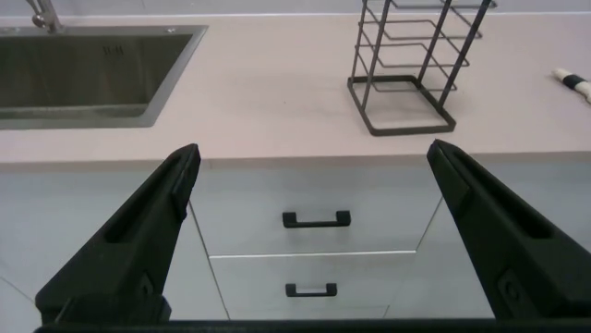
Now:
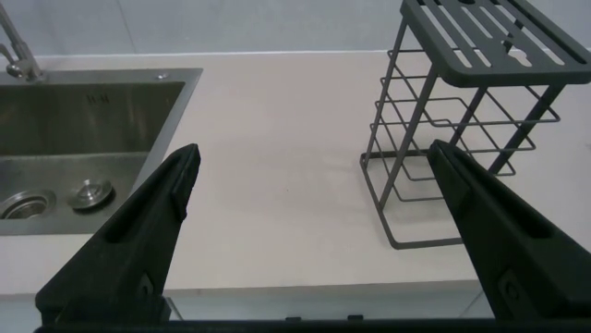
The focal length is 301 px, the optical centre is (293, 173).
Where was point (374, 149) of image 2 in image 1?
[356, 74]
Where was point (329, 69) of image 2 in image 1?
[320, 25]
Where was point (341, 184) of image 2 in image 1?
[329, 97]
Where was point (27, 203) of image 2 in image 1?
hidden
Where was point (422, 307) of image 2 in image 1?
[397, 188]
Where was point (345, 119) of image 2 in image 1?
[334, 58]
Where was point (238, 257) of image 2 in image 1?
[242, 139]
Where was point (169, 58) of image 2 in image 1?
[177, 19]
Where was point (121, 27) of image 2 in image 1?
out of view
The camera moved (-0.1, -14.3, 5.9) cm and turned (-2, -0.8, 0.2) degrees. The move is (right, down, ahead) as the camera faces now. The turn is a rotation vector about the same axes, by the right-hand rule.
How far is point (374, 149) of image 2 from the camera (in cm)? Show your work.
Same point in image 1: (356, 74)
Lens distortion: small
With the camera's turn undone = (356, 74) rotated by (2, 0.8, -0.2) degrees = (361, 62)
Disparity in y = 62 − 149 = -87 px
Pixels from centre = 62 − 173 = -111 px
Depth = (focal length × move down − pixels from centre × move ahead) / disparity = (301 × (-14.3) − (-111) × 5.9) / (-87) = (-4304.3 − (-654.9)) / (-87) = -3649.4 / (-87) = 41.9 cm
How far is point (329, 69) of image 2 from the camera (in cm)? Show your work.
Same point in image 1: (320, 25)
Lens distortion: small
With the camera's turn undone = (320, 25) rotated by (2, 0.8, -0.2) degrees = (324, 11)
Disparity in y = 11 − 69 = -58 px
Pixels from centre = 11 − 173 = -162 px
Depth = (focal length × move down − pixels from centre × move ahead) / disparity = (301 × (-14.3) − (-162) × 5.9) / (-58) = (-4304.3 − (-955.8)) / (-58) = -3348.5 / (-58) = 57.7 cm
